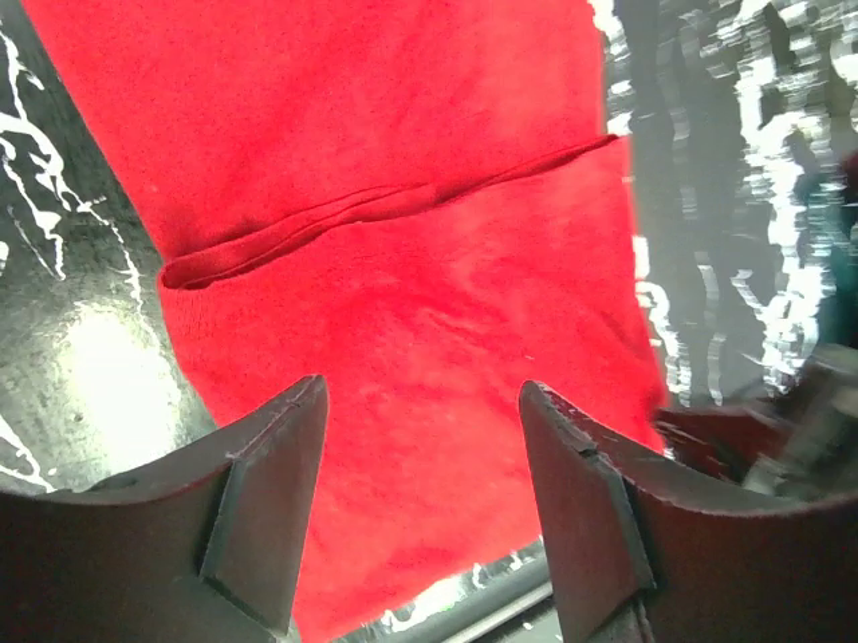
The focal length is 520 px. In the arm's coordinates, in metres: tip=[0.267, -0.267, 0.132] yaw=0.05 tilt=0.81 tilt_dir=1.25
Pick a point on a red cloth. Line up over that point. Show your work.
Red cloth: pixel (314, 154)
Spot straight below the gripper: (347, 341)
Gap right in the picture ~ -0.014 m
Gap up in the picture ~ 0.083 m
Picture right, in the arm's axes = (cos(yaw), sin(yaw)) = (cos(0.05), sin(0.05)) = (0.999, 0.050)
Picture up, in the arm's axes = (-sin(yaw), cos(yaw)) = (-0.050, 0.999)
Move = gap right * picture right + gap up * picture up = -0.014 * (0.999, 0.050) + 0.083 * (-0.050, 0.999) = (-0.018, 0.082) m
Target = tip + move = (0.267, -0.267) + (-0.018, 0.082) = (0.249, -0.185) m
Length of the move = sqrt((-0.018)**2 + 0.082**2) = 0.084 m
Already lined up (within 0.02 m)? 0.084 >= 0.02, so no
